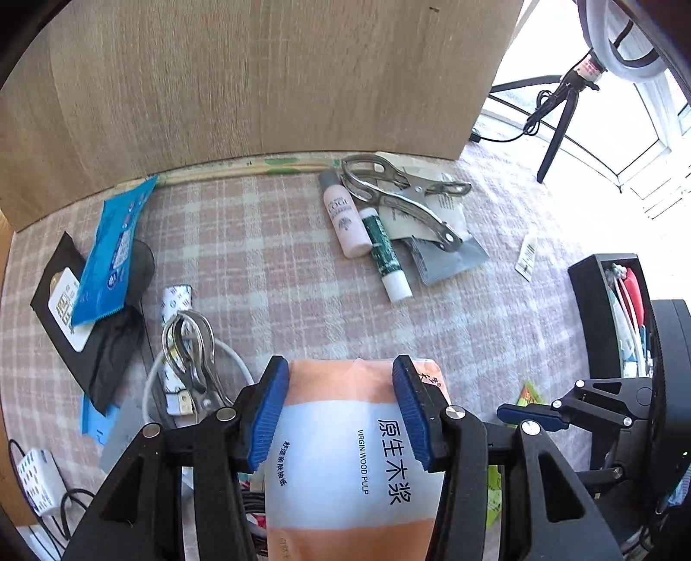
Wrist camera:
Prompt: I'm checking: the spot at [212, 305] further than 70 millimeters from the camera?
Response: Yep

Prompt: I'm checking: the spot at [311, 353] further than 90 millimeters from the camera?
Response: Yep

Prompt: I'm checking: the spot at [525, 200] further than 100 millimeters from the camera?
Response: Yep

